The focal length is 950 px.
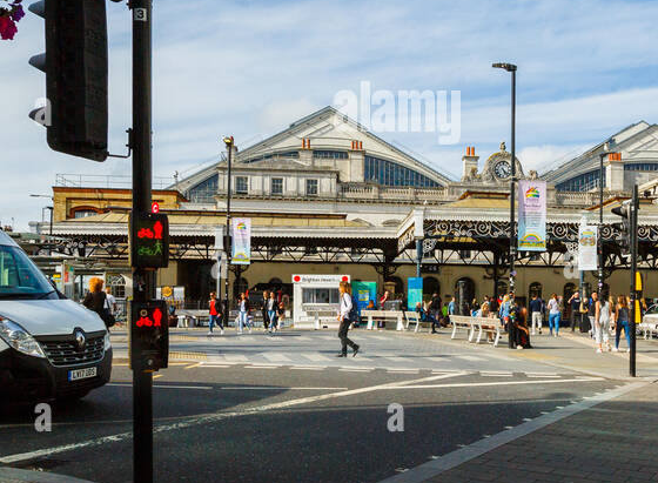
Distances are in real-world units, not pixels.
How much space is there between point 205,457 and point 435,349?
17.4m

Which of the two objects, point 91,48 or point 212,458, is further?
point 212,458

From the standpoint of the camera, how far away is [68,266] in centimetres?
4673

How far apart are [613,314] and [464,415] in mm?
22341

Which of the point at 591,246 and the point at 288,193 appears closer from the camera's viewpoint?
the point at 591,246

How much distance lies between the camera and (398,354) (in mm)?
23203

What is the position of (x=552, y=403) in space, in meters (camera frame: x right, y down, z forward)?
(3.05, 2.19, 12.84)

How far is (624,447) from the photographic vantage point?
9.17 metres

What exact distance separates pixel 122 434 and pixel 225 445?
4.09ft

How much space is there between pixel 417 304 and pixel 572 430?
1223 inches

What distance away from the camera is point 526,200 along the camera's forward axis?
93.5 ft

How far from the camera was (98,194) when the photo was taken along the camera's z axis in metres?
76.0

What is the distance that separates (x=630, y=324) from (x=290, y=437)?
10067 millimetres

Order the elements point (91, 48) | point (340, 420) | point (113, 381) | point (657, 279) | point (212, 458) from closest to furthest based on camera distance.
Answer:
point (91, 48) < point (212, 458) < point (340, 420) < point (113, 381) < point (657, 279)

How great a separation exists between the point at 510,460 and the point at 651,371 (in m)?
11.3

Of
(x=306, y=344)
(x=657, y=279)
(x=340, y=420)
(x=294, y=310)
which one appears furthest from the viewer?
(x=657, y=279)

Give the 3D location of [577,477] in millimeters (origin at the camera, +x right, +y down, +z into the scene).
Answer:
(2002, 1888, 7627)

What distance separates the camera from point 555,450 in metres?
8.92

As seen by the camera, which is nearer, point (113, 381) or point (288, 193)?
point (113, 381)

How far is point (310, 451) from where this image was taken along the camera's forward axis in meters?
8.77

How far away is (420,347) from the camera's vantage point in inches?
1033

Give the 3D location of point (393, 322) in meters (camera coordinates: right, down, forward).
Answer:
(2.82, 3.47, 41.21)

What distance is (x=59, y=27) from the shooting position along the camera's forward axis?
16.2ft
